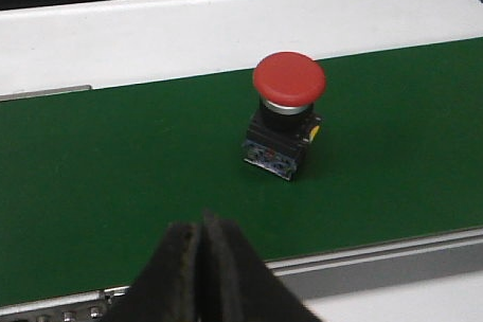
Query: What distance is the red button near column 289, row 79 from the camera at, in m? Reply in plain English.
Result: The red button near column 289, row 79 lies at roughly 0.276 meters from the camera.
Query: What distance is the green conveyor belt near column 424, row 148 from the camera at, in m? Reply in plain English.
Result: The green conveyor belt near column 424, row 148 lies at roughly 0.338 meters from the camera.
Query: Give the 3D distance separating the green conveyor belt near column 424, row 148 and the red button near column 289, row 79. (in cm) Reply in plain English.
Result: A string stretched from the green conveyor belt near column 424, row 148 to the red button near column 289, row 79 would measure 12.2 centimeters.
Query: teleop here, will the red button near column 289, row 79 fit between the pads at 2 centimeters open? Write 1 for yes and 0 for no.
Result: 0
